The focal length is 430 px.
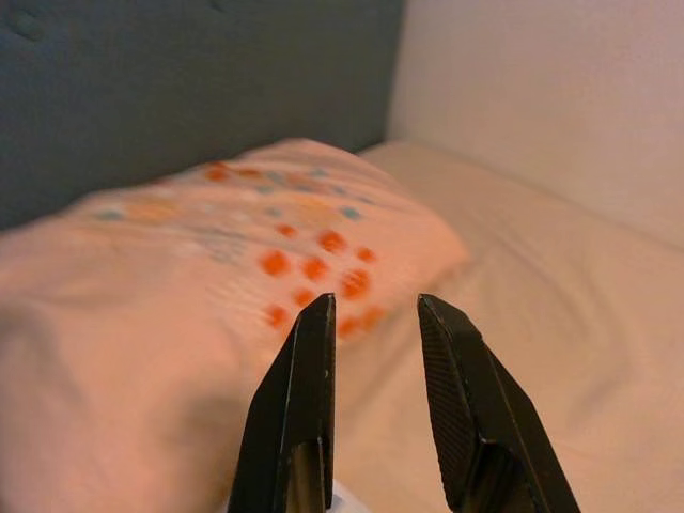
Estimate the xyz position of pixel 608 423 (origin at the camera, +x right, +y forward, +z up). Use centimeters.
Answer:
(28.8, 47.7, -18.7)

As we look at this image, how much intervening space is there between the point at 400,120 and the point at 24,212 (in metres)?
0.725

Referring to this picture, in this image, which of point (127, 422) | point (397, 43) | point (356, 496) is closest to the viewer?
point (127, 422)

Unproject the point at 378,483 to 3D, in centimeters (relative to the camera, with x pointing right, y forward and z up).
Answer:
(3.3, 42.3, -22.4)

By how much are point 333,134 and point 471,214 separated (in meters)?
0.308

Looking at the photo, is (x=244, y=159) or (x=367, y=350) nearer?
(x=367, y=350)

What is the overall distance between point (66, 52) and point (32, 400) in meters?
0.338

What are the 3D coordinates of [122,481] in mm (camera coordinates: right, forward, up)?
(-172, 337, -177)

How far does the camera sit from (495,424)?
0.231 feet

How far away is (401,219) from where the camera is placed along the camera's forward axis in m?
0.596

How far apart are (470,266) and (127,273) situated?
1.567 ft

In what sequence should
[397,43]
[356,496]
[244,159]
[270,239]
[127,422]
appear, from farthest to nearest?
[397,43], [244,159], [270,239], [356,496], [127,422]

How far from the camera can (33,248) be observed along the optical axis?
44.5cm

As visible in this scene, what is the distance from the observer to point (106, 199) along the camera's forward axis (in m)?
0.520

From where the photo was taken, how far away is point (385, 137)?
101.2 centimetres

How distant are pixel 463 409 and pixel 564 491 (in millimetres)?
18

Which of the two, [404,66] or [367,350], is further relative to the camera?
[404,66]

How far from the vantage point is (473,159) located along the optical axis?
910mm

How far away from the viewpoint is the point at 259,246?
1.569 feet

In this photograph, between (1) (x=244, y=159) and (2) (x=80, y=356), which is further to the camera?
(1) (x=244, y=159)

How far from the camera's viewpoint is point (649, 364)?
1.790 ft

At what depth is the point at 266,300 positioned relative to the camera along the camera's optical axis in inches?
17.43

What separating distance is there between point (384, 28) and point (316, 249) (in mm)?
541
